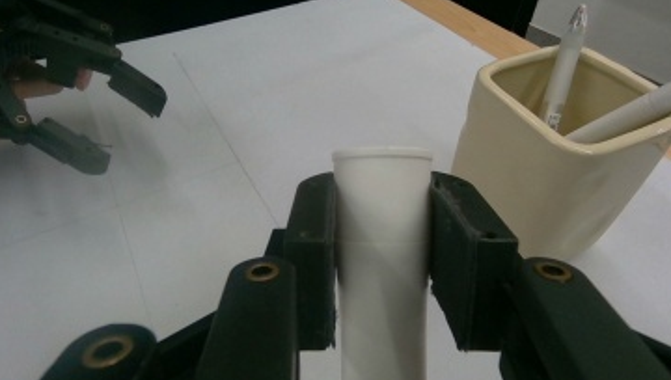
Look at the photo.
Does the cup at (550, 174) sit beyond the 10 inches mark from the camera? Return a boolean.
false
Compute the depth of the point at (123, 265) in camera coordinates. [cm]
The camera sees the point at (123, 265) at a depth of 25.9 centimeters.
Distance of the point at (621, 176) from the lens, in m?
In camera coordinates, the point at (621, 176) has a depth of 0.189 meters.
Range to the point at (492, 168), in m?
In camera coordinates, the point at (492, 168) has a depth of 0.216 meters.
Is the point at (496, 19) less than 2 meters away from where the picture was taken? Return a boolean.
true
